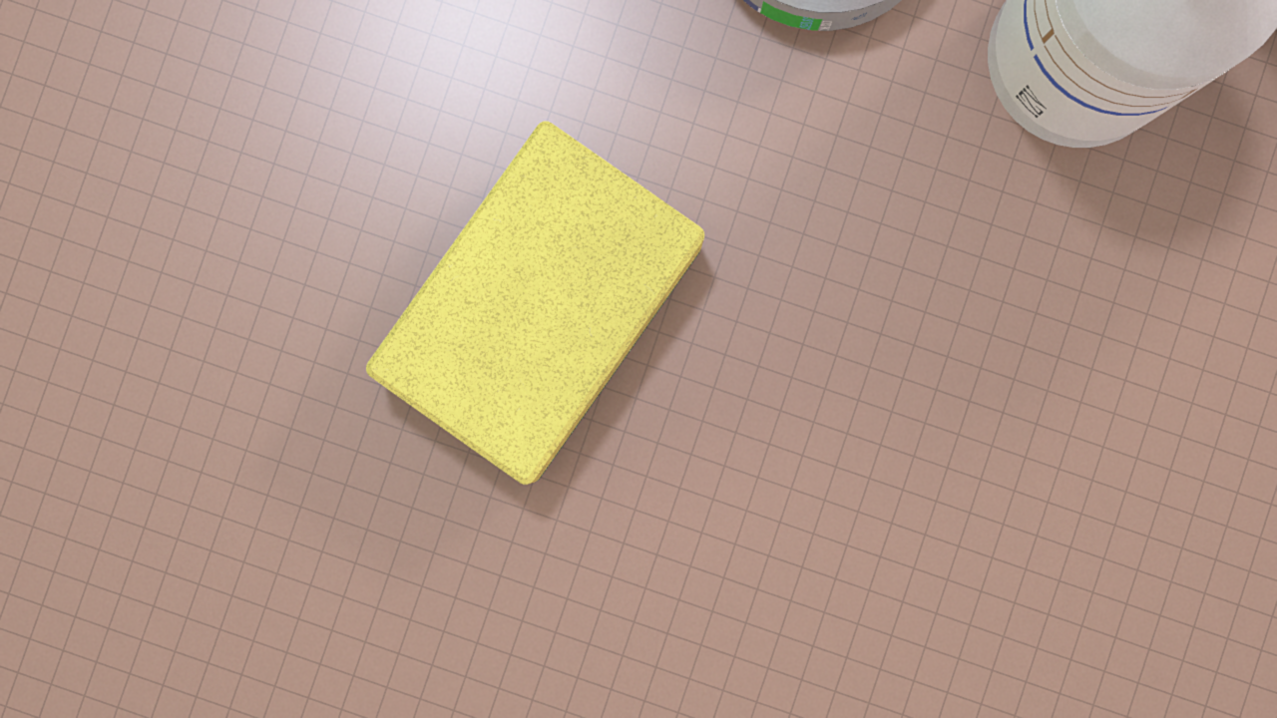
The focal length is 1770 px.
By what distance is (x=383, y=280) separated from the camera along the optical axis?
63.5 cm

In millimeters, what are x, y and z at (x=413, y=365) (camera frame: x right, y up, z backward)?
(-76, -2, -594)

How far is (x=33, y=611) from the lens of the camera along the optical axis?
24.77 inches

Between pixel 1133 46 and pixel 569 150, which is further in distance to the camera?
pixel 569 150

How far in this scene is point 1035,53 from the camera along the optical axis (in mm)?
574

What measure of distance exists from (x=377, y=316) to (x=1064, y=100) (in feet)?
0.819

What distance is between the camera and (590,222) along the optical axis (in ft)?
1.956

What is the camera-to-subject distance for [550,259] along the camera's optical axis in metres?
0.596

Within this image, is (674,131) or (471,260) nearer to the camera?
(471,260)

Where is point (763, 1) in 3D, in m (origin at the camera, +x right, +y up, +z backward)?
(0.044, 0.125, -0.618)

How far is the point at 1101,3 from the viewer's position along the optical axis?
1.676ft

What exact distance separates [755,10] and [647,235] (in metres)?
0.101

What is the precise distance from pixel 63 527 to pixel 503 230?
193 mm

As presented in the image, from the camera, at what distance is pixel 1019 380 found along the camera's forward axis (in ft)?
2.075

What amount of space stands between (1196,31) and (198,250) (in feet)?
1.143

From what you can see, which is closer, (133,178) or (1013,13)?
(1013,13)

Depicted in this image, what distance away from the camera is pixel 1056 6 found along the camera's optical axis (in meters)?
0.537
